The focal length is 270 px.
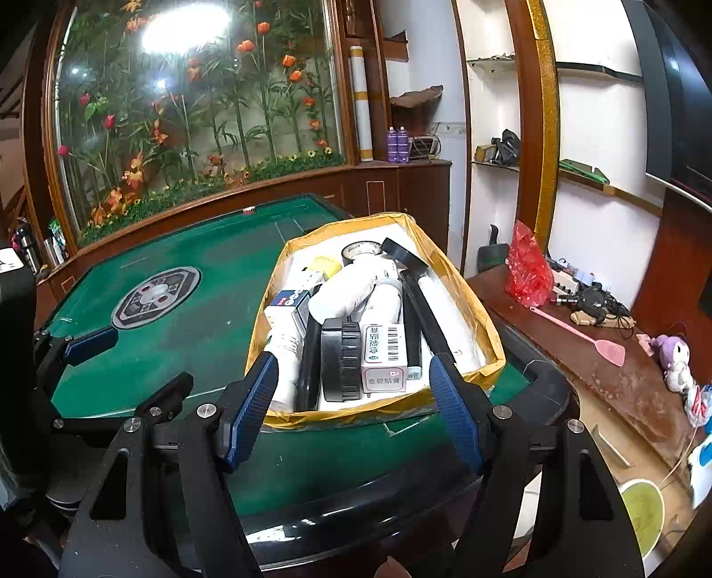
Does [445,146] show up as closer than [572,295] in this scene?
No

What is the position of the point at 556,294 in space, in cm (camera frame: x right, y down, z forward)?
(77.9, 1.5, 84.1)

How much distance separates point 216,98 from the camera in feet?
3.436

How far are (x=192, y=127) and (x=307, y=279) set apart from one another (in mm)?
1394

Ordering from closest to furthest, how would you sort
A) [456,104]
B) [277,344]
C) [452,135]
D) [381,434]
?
[381,434]
[277,344]
[456,104]
[452,135]

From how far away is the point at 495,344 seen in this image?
16.7cm

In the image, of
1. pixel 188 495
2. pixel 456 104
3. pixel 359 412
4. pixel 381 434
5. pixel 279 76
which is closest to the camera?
pixel 188 495

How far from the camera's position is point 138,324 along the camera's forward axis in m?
0.318

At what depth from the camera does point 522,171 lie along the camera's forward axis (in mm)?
922

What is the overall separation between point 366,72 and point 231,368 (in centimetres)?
178.6

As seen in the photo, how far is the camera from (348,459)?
162 mm

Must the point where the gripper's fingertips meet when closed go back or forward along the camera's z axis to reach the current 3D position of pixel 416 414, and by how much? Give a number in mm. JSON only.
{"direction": "forward", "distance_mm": 50}

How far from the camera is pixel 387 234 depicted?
39.0 cm

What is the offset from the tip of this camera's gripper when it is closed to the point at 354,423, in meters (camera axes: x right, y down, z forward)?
(0.000, 0.055, 0.044)

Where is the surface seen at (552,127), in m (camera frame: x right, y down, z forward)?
(0.794, -0.649, 0.722)

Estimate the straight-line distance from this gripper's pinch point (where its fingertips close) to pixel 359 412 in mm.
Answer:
46

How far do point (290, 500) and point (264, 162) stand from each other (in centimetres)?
153.9

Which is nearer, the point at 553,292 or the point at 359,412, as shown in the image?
the point at 359,412

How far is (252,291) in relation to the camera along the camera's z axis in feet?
1.190

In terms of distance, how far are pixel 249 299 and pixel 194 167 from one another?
4.222 feet

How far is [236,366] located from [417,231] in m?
0.268

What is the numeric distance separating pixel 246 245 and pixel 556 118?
1185 millimetres

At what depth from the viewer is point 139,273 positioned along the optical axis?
48.5cm

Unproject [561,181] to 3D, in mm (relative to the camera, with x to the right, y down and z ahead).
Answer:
(873, -459, 833)

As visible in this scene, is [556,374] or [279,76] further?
[279,76]

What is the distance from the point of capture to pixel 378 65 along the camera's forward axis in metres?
1.213

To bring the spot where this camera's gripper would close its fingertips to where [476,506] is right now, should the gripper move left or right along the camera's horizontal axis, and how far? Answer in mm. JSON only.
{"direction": "right", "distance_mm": 26}
